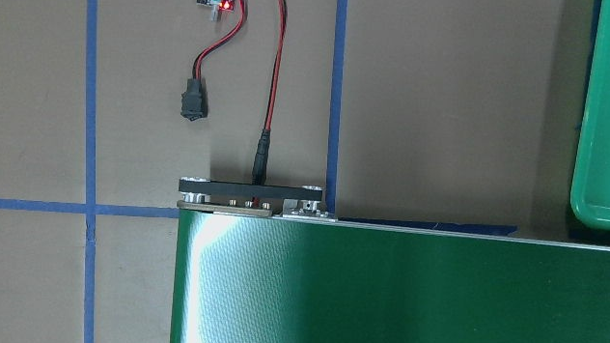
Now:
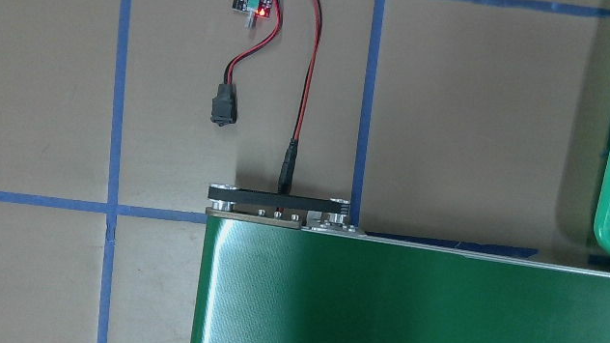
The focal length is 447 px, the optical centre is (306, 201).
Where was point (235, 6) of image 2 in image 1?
[199, 0]
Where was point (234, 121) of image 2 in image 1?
[204, 115]
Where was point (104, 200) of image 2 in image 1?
[82, 201]
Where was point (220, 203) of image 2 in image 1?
[191, 195]
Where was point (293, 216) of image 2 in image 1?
[264, 205]
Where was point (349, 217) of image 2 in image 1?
[325, 204]
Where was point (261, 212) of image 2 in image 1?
[232, 202]
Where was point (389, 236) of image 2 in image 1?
[366, 221]
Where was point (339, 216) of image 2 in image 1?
[312, 203]
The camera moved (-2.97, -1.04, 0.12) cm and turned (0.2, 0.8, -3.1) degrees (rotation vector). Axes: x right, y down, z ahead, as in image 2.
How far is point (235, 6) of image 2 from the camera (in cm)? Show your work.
In image 1: (199, 0)
Lens distortion: small
Without the rotation = (199, 0) rotated by (-0.2, -0.8, 3.1) degrees = (204, -4)
Shift in x = 204 - 235 = -31 px
Pixels from centre = 204 - 306 = -102 px
Depth = (focal length * move right - pixels from centre * move ahead) / shift = (447 * (-2.97) - (-102) * 0.12) / (-31) = (-1327.59 - (-12.24)) / (-31) = -1315.35 / (-31) = 42.4 cm
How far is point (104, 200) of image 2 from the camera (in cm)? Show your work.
In image 1: (82, 201)
Lens distortion: small
Without the rotation = (82, 201) rotated by (-0.2, -0.8, 3.1) degrees = (74, 190)
Shift in x = 74 - 104 = -30 px
Pixels from centre = 74 - 306 = -232 px
Depth = (focal length * move right - pixels from centre * move ahead) / shift = (447 * (-2.97) - (-232) * 0.12) / (-30) = (-1327.59 - (-27.84)) / (-30) = -1299.75 / (-30) = 43.3 cm
